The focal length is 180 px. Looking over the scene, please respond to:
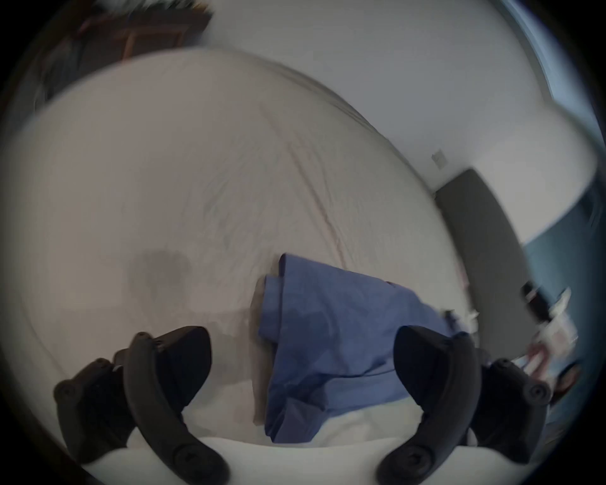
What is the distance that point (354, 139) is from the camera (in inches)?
20.12

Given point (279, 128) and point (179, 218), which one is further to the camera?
point (279, 128)

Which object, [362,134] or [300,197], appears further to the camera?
[362,134]

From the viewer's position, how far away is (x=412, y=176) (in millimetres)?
916

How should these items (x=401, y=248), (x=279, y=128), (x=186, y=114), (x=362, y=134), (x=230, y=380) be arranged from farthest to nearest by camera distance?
1. (x=362, y=134)
2. (x=401, y=248)
3. (x=279, y=128)
4. (x=186, y=114)
5. (x=230, y=380)

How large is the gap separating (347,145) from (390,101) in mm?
928

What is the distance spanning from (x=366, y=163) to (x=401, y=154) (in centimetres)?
100.1

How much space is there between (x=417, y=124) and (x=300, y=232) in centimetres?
139.2

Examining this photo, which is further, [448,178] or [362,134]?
[448,178]

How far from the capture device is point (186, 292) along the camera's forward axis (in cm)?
10.4

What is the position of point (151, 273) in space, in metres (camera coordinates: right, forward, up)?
(-0.105, 0.093, -0.021)

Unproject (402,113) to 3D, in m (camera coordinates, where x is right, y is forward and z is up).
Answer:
(0.686, 0.901, 0.897)

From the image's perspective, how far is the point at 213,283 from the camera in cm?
11.9

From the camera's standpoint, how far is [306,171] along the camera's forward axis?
25.0 centimetres

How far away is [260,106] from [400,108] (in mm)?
1157

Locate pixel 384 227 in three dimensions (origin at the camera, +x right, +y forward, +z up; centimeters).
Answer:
(15.6, 32.4, 3.0)

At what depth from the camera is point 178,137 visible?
0.149 m

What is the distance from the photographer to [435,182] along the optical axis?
128.0 cm

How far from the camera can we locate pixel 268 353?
0.116m

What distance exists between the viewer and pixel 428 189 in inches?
48.81

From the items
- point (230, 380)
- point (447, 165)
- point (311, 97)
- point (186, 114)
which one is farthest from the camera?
point (447, 165)

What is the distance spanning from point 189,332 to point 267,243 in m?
0.107

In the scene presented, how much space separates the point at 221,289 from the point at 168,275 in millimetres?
41
